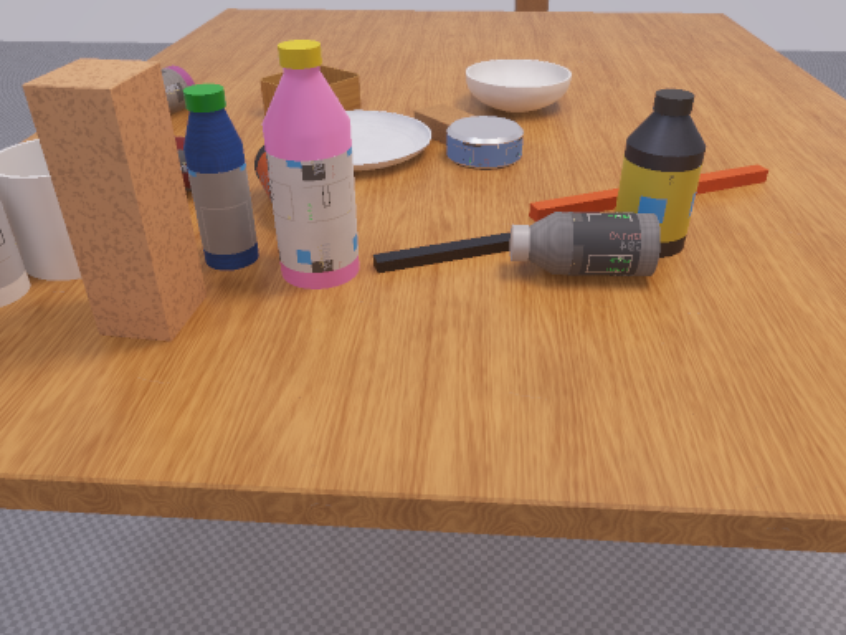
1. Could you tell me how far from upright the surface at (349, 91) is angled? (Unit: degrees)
0°
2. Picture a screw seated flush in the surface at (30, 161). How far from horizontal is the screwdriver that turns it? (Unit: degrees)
0°
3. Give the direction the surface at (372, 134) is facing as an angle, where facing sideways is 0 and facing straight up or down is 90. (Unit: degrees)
89°
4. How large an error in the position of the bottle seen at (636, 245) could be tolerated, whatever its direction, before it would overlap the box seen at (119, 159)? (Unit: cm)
24 cm
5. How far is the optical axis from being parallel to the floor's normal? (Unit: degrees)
56°
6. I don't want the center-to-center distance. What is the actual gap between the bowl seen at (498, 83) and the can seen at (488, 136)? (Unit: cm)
8 cm
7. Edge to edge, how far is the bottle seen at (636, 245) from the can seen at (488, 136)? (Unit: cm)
19 cm
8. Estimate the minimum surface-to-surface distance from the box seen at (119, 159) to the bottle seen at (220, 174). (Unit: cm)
4 cm
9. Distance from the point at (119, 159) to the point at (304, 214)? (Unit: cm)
14 cm
